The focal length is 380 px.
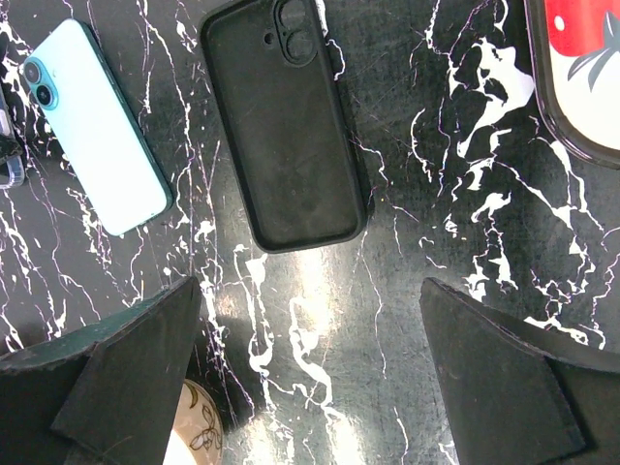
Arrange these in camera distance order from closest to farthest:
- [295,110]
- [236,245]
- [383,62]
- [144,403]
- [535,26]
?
[144,403], [535,26], [383,62], [295,110], [236,245]

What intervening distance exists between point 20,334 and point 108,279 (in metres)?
0.155

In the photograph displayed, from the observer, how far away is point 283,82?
0.748 feet

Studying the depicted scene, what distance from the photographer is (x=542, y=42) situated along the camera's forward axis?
17.1 cm

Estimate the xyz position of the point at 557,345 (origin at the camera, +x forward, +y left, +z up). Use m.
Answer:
(0.081, -0.053, -0.024)

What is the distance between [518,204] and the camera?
0.670 ft

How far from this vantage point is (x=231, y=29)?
23.0 cm

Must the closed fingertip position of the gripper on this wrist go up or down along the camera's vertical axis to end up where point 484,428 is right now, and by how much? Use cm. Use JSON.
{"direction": "down", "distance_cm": 2.9}

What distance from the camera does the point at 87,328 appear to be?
95 millimetres

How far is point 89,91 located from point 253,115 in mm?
129

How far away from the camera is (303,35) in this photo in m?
0.218

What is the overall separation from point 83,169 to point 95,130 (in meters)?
0.034

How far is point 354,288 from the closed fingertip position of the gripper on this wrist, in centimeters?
10.5

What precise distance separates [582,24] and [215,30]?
0.196 meters

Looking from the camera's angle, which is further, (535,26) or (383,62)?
(383,62)

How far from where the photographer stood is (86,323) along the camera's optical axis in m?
0.348

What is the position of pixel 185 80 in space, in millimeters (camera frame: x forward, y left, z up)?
(250, 85, 103)

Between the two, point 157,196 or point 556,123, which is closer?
point 556,123

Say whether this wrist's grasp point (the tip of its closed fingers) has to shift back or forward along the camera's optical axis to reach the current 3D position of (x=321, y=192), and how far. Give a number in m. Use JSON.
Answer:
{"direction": "forward", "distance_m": 0.089}

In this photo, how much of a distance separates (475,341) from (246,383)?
0.794 ft

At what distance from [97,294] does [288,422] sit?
0.653 ft

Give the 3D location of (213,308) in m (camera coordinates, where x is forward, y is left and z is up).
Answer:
(0.293, 0.077, -0.056)

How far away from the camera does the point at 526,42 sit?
18.4cm

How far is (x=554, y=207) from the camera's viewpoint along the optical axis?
0.653 feet

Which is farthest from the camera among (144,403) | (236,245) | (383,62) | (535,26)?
(236,245)

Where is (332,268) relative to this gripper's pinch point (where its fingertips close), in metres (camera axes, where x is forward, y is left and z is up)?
(0.102, -0.014, -0.002)

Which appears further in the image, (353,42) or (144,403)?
(353,42)
